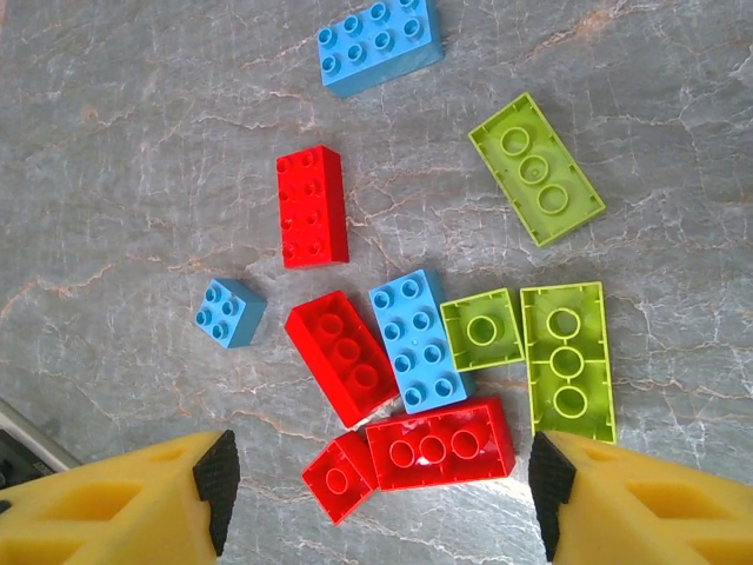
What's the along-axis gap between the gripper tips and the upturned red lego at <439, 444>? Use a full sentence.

Ignoring sideways offset, the upturned red lego at <439, 444> is ahead of the fingertips along the gripper's pointing direction by 3.6 inches.

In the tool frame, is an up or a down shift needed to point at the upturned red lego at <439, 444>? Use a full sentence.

For pointing at the upturned red lego at <439, 444>, the required vertical shift in the gripper's frame is down.

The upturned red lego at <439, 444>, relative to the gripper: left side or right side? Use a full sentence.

Horizontally, the upturned red lego at <439, 444> is offset from the gripper to the right.

